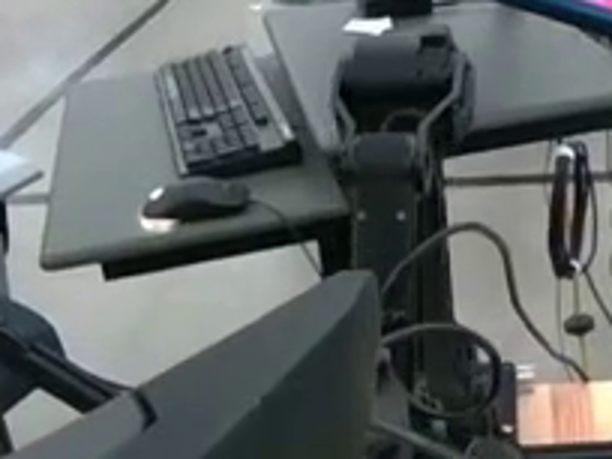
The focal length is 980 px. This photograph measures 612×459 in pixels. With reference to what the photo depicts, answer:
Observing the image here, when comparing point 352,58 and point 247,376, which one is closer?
point 247,376

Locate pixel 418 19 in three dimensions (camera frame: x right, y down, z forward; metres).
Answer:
(0.181, -0.339, 1.563)

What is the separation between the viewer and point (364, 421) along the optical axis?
10.2 cm

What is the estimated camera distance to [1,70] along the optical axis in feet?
14.11

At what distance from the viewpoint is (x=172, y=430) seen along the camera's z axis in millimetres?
74

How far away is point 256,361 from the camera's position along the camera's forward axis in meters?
0.09

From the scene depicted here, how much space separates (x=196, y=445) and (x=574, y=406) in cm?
90.0

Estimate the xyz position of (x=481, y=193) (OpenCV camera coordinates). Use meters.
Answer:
(0.564, -0.113, 3.109)

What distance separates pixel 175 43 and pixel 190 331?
197.2cm

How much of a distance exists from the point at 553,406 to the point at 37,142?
2945 millimetres

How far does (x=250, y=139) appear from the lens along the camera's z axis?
1.34 metres

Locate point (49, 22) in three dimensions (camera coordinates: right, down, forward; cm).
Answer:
(-112.9, -95.4, 477.4)

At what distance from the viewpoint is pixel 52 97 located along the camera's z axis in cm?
398.6

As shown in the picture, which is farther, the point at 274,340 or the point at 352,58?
the point at 352,58

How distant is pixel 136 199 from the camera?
1.28 metres

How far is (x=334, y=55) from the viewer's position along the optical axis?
146.8 cm

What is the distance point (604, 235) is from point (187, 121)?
5.692 ft

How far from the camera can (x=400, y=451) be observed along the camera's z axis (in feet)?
1.79

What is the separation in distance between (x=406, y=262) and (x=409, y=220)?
0.99 inches
